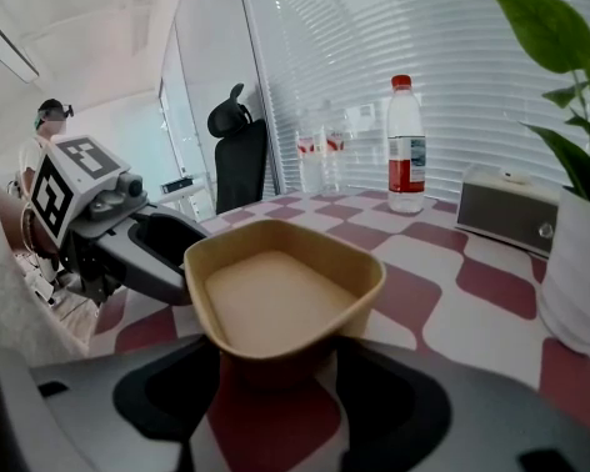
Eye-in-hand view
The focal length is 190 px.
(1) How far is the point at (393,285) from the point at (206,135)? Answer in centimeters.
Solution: 155.9 cm
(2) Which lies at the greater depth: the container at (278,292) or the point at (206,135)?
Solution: the point at (206,135)
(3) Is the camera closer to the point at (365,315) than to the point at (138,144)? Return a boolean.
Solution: true
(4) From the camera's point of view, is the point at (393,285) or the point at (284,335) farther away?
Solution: the point at (393,285)
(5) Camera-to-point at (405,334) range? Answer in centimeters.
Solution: 11.0 cm
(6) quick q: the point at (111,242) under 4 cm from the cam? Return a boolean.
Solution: false
